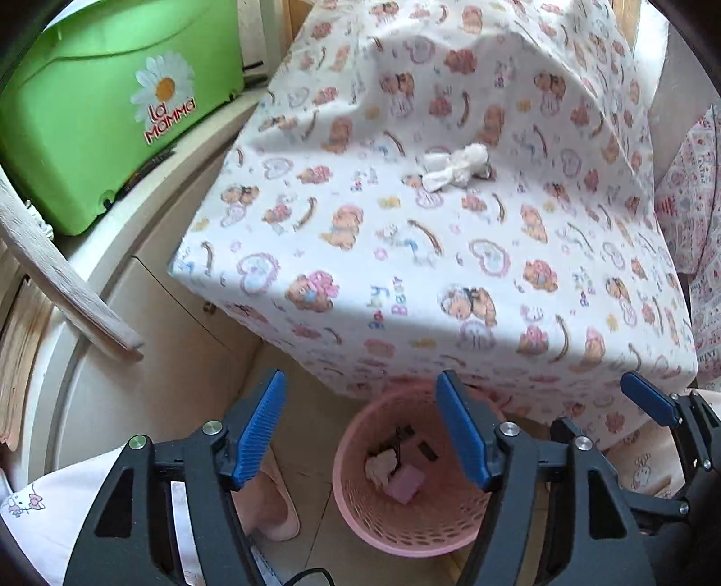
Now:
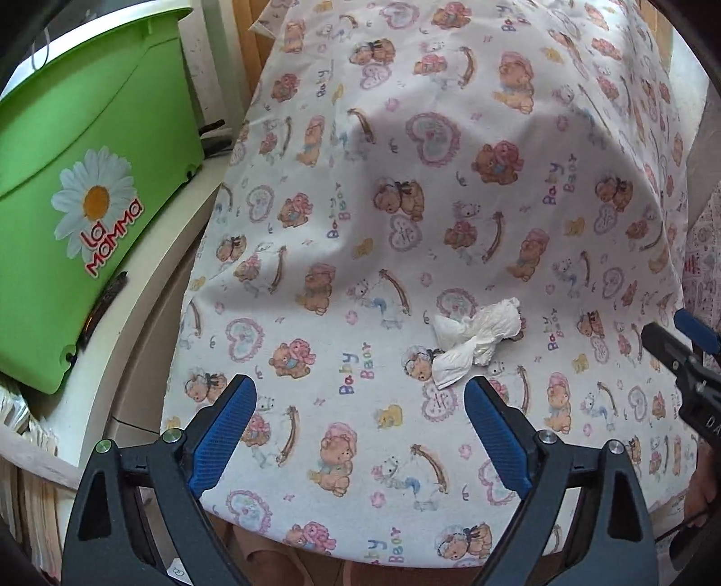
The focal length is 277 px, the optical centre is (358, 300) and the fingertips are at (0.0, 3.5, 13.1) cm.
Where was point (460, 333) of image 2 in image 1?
[442, 160]
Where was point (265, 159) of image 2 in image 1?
[304, 72]
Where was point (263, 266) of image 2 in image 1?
[300, 120]
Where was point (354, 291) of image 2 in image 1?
[364, 142]
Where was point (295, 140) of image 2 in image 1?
[328, 59]
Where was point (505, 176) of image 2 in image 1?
[466, 68]
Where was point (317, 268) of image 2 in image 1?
[340, 120]
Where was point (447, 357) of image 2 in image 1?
[433, 175]
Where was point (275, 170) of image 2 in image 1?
[311, 77]
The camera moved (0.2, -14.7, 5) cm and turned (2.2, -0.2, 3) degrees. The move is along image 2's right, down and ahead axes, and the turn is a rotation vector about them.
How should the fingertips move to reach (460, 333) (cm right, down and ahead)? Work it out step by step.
Same point in image 1: (442, 160)
Lens distortion: too large to triangulate
Estimated depth ≈ 17.8 cm
Right of the camera ≈ 6.9 cm
Down from the camera ≈ 2.2 cm
From the fingertips = (right, down, depth) - fingertips = (6.9, 2.2, 17.8) - (0.0, 3.5, 13.1) = (6.9, -1.3, 4.7) cm
Is that point where the fingertips would close? no
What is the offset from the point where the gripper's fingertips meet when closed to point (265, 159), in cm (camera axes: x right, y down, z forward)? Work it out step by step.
Same point in image 1: (304, 72)
Lens distortion: too large to triangulate
Estimated depth ≈ 22.2 cm
Right of the camera ≈ -8.7 cm
Down from the camera ≈ -13.1 cm
From the fingertips = (right, down, depth) - fingertips = (-8.7, -13.1, 22.2) - (0.0, 3.5, 13.1) = (-8.7, -16.6, 9.1) cm
Is that point where the fingertips would close? no
